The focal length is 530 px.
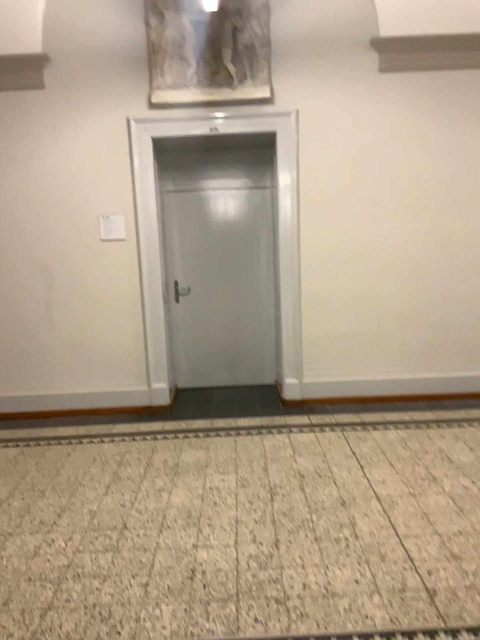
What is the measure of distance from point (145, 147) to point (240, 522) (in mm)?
3042

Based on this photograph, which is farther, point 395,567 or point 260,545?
point 260,545

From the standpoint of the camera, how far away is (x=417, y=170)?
4477 millimetres

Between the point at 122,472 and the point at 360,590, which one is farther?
the point at 122,472

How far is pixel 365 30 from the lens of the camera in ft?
14.1

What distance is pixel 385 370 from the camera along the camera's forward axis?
4711 millimetres

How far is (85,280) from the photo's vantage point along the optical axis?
4578 mm

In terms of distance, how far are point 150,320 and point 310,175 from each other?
1840 mm

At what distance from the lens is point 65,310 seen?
4.62 m

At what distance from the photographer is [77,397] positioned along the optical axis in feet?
15.4

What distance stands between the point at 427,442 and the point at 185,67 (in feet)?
11.2

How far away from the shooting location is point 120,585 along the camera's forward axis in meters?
2.37

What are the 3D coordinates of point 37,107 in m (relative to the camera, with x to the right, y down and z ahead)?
(-1.66, -1.69, 4.39)

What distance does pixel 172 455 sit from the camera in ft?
12.5

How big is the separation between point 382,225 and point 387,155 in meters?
0.58

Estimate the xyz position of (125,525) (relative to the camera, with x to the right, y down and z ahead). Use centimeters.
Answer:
(-61, 114, 287)

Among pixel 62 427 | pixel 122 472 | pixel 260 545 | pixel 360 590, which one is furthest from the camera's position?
pixel 62 427

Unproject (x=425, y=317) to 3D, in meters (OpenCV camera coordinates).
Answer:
(1.62, 0.04, 4.64)

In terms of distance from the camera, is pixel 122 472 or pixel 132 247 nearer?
pixel 122 472

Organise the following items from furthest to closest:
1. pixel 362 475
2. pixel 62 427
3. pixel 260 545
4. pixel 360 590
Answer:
pixel 62 427
pixel 362 475
pixel 260 545
pixel 360 590

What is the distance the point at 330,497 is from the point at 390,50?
3.50 meters

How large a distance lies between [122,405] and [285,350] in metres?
1.51

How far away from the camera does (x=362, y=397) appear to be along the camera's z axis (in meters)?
4.73
